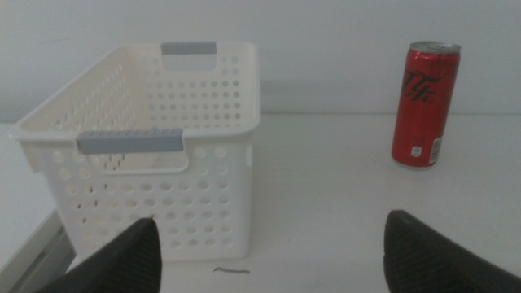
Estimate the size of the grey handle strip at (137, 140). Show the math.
Actual size ≈ 7.2 cm
Opposite edges: (77, 143), (181, 139)
Size in pixels = √((181 − 77)² + (143 − 139)²) = 104 px
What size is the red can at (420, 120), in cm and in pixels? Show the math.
Actual size ≈ 14.7 cm
Opposite edges: (411, 167), (436, 41)
Size in pixels = √((436 − 411)² + (167 − 41)²) = 128 px
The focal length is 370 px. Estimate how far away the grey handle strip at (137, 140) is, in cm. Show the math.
Depth = focal length × actual size / size in pixels = 370 × 7.2 / 104 = 25.6 cm
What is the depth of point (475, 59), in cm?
57.0
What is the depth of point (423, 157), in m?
0.440
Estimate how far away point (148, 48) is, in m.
0.489
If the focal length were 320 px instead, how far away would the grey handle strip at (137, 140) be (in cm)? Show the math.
Depth = focal length × actual size / size in pixels = 320 × 7.2 / 104 = 22.2 cm
